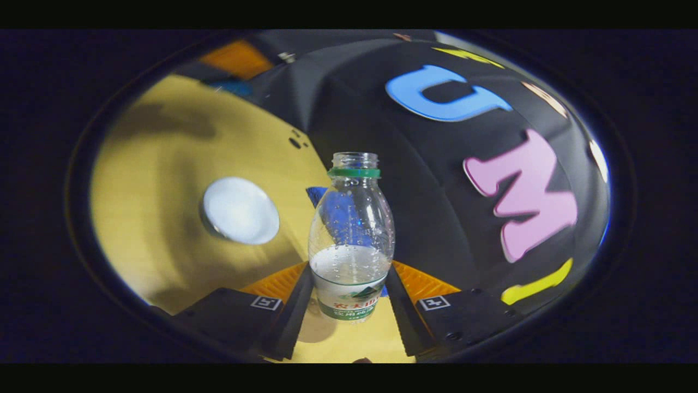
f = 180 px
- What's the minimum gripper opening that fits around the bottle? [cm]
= 5.8
